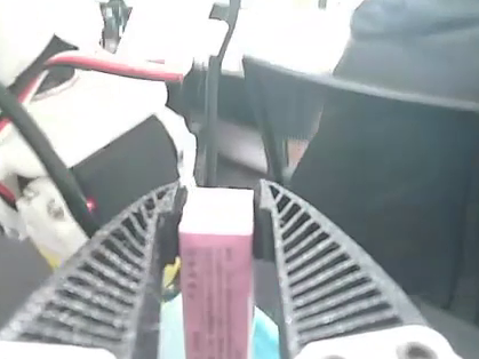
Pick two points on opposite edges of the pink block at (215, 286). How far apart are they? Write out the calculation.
Physical span ≈ 1.8 cm
Opposite edges: (181, 286), (253, 286)
Span in the image = 253 − 181 = 72 px
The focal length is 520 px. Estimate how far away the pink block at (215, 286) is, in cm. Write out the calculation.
Depth = focal length × physical span ÷ span in the image = 520 × 1.8 ÷ 72 = 13.0 cm
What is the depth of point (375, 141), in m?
0.749
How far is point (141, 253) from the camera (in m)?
0.104
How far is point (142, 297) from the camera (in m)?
0.091
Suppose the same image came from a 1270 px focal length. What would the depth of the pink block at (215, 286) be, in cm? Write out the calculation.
Depth = focal length × physical span ÷ span in the image = 1270 × 1.8 ÷ 72 = 31.8 cm
